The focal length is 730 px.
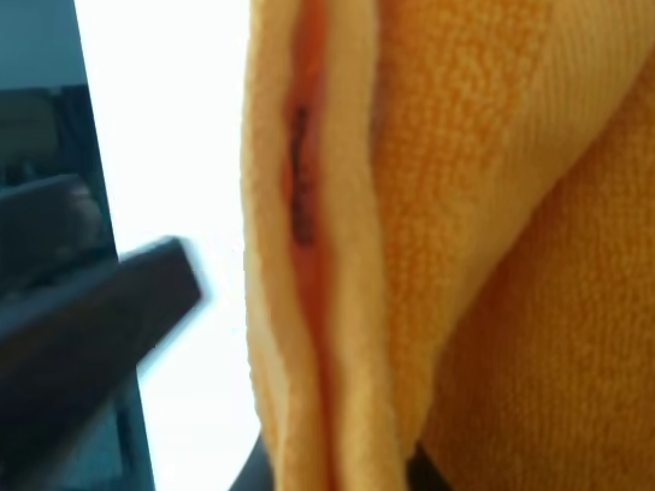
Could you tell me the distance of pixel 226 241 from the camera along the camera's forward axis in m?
0.344

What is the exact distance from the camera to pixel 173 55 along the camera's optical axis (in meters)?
0.348

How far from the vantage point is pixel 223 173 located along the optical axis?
329 mm

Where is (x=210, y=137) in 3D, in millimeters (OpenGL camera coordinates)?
(-53, 49, -333)

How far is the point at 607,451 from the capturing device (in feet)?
0.345

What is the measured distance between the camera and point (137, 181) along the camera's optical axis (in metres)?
0.440

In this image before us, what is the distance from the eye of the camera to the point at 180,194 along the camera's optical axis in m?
0.384

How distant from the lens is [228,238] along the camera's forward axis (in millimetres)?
342

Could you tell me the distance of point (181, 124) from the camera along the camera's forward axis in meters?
0.360

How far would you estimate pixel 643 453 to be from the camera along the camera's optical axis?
3.98 inches
